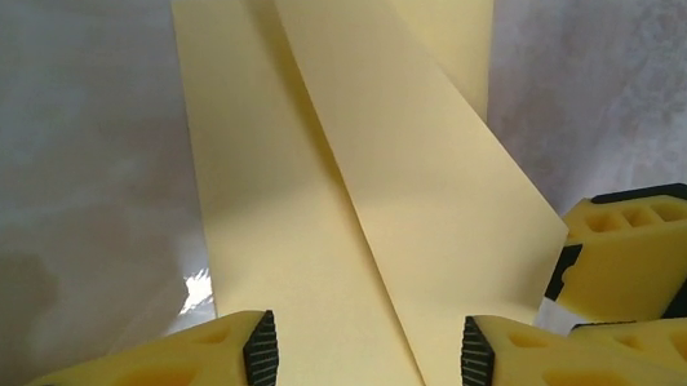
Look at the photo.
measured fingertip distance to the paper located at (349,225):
4.0 cm
